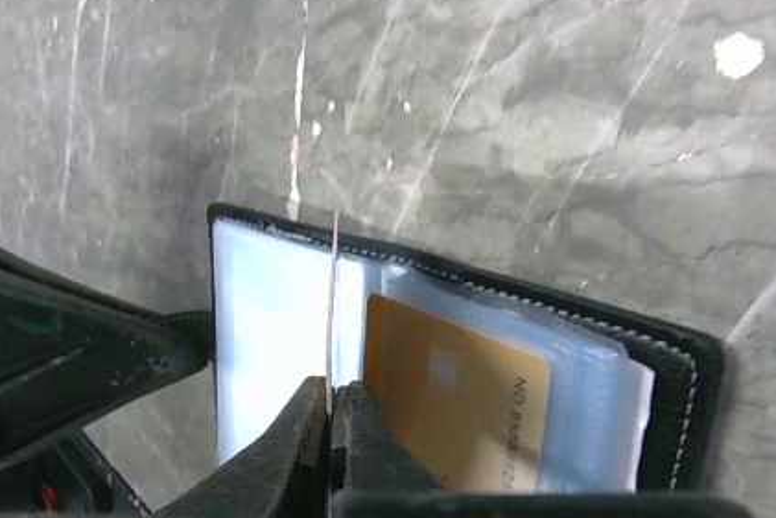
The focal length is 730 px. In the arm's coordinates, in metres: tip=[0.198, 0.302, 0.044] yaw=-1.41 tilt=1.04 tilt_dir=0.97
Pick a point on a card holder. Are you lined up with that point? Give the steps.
Card holder: at (653, 371)
Where the gripper would land if it went straight down: (432, 365)
Offset right in the picture ~ 0.049 m
Offset up in the picture ~ 0.011 m
Picture right, in the arm's axes = (cos(yaw), sin(yaw)) = (cos(-1.41), sin(-1.41)) = (0.160, -0.987)
Picture up, in the arm's axes = (-sin(yaw), cos(yaw)) = (0.987, 0.160)
Move = offset right * picture right + offset up * picture up = 0.049 * (0.160, -0.987) + 0.011 * (0.987, 0.160) = (0.019, -0.047) m
Target = tip + move = (0.198, 0.302) + (0.019, -0.047) = (0.217, 0.255) m
Distance to move = sqrt(0.019**2 + (-0.047)**2) = 0.051 m
Lined up (within 0.02 m)? 0.051 >= 0.02, so no
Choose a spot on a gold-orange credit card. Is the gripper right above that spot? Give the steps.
Gold-orange credit card: at (459, 395)
Where the gripper would land if it went straight down: (432, 365)
Offset right in the picture ~ 0.010 m
Offset up in the picture ~ -0.004 m
Picture right, in the arm's axes = (cos(yaw), sin(yaw)) = (cos(-1.41), sin(-1.41)) = (0.160, -0.987)
Picture up, in the arm's axes = (-sin(yaw), cos(yaw)) = (0.987, 0.160)
Move = offset right * picture right + offset up * picture up = 0.010 * (0.160, -0.987) + (-0.004) * (0.987, 0.160) = (-0.002, -0.011) m
Target = tip + move = (0.198, 0.302) + (-0.002, -0.011) = (0.196, 0.291) m
Distance to move = sqrt((-0.002)**2 + (-0.011)**2) = 0.011 m
Lined up (within 0.02 m)? 0.011 < 0.02, so yes
